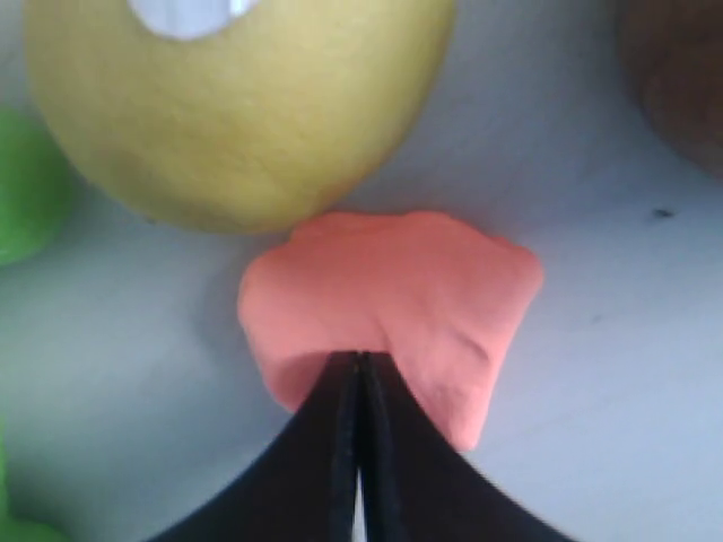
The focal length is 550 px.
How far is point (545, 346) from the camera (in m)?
0.140
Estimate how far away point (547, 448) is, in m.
0.149
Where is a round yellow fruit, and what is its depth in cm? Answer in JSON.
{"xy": [237, 102], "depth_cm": 6.7}
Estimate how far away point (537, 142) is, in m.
0.125
